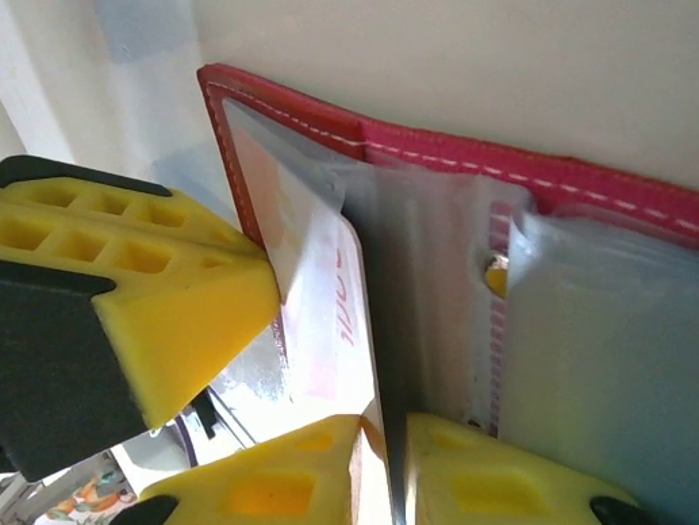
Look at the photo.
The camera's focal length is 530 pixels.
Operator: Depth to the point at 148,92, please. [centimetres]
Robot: about 15.1 cm
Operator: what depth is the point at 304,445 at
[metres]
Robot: about 0.079 m
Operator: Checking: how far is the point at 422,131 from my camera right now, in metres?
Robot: about 0.065 m
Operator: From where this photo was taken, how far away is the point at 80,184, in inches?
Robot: about 5.2 in
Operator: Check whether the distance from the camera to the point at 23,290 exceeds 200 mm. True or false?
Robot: false
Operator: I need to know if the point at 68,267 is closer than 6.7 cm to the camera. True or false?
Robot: false
